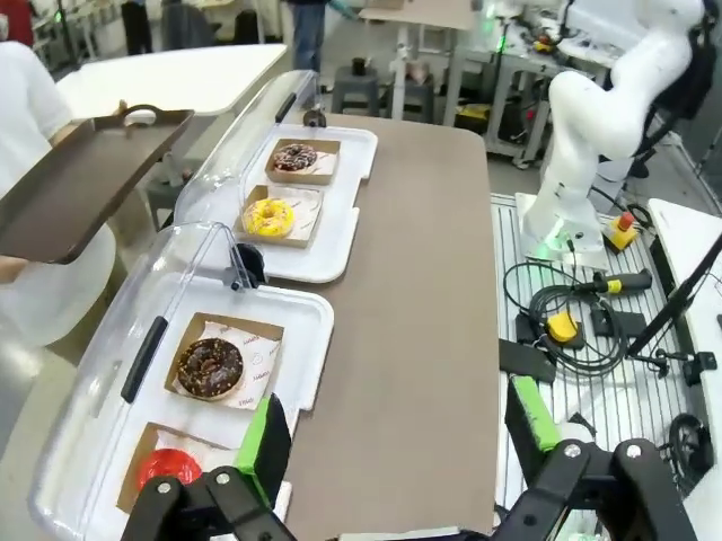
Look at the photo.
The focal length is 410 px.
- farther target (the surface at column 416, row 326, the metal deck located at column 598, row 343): The metal deck located at column 598, row 343.
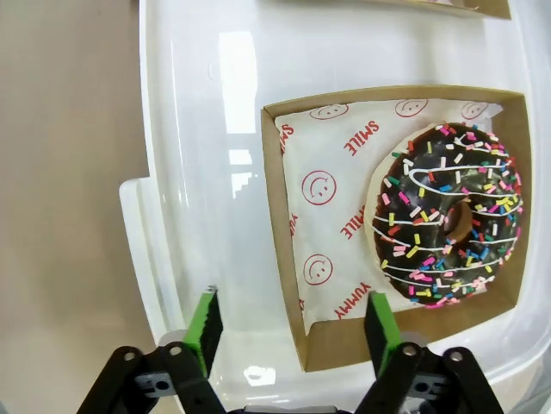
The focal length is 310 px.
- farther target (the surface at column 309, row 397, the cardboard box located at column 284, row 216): The surface at column 309, row 397.
